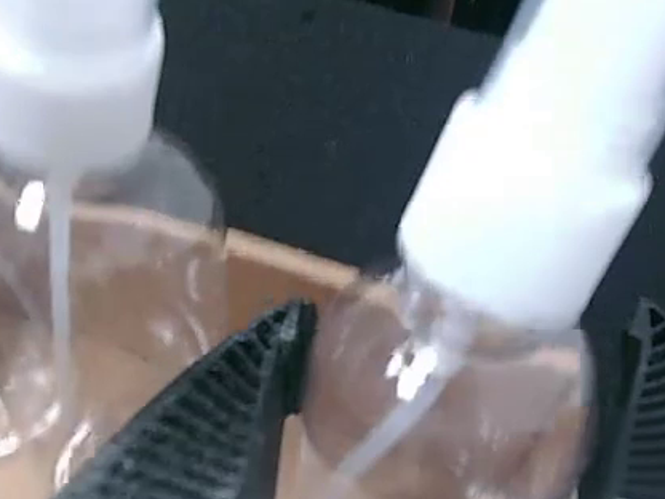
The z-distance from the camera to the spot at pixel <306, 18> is 11.9in.
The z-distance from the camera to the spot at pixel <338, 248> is 9.0in.
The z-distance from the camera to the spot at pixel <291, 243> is 9.0in.
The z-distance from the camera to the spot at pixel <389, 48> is 11.5in.
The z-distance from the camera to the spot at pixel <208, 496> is 3.5in.
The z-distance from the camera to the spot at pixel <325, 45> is 11.4in.
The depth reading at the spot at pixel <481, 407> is 4.1in.
